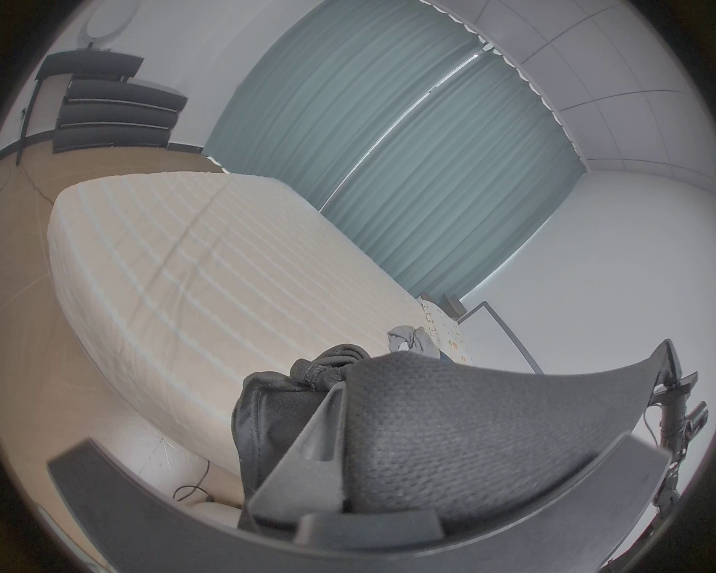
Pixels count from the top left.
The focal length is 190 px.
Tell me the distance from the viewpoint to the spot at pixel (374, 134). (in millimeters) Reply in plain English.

The camera is separated from the spot at pixel (374, 134) by 1402 millimeters.

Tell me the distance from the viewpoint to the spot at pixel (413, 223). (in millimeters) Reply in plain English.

The camera is separated from the spot at pixel (413, 223) by 1697 millimeters.

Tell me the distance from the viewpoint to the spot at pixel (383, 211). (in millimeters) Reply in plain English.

The camera is separated from the spot at pixel (383, 211) by 1684 millimeters.

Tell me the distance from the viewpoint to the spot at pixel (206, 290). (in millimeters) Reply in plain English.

The camera is separated from the spot at pixel (206, 290) by 371 millimeters.

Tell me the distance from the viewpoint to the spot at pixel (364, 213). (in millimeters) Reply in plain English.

The camera is separated from the spot at pixel (364, 213) by 1711 millimeters.

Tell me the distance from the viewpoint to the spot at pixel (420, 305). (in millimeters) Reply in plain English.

The camera is separated from the spot at pixel (420, 305) by 1618 millimeters.

